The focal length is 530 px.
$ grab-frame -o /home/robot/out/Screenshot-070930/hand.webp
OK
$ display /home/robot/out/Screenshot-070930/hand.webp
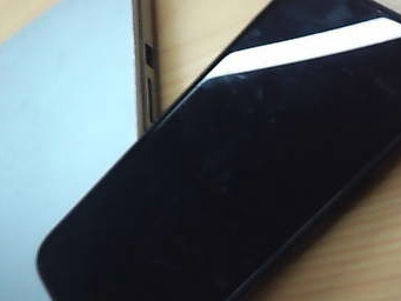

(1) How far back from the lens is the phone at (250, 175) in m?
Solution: approximately 0.191 m
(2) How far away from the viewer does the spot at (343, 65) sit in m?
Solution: approximately 0.195 m
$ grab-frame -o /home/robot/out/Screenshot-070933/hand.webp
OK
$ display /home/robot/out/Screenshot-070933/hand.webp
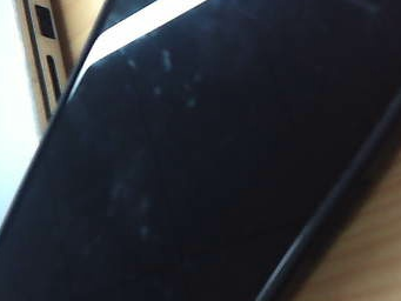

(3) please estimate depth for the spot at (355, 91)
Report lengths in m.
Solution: approximately 0.096 m
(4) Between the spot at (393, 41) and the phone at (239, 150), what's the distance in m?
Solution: approximately 0.033 m
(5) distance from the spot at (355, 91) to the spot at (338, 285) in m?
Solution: approximately 0.039 m
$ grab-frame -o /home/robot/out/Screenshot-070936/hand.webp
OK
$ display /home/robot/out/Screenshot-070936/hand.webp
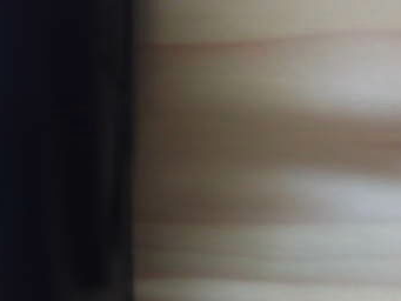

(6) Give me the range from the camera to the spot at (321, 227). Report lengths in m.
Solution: approximately 0.120 m
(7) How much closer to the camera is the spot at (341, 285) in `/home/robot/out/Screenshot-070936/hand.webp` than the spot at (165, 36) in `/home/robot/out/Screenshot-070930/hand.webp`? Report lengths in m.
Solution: 0.158 m
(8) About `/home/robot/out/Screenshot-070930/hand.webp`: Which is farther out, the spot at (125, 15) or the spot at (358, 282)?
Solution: the spot at (125, 15)
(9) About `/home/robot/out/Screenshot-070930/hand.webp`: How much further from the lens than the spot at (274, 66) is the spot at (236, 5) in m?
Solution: approximately 0.053 m
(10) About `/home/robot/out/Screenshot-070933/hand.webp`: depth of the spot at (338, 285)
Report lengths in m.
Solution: approximately 0.109 m
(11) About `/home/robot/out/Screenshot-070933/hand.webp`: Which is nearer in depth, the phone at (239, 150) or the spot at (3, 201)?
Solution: the phone at (239, 150)
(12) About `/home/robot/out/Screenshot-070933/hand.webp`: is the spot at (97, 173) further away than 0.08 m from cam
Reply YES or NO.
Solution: YES
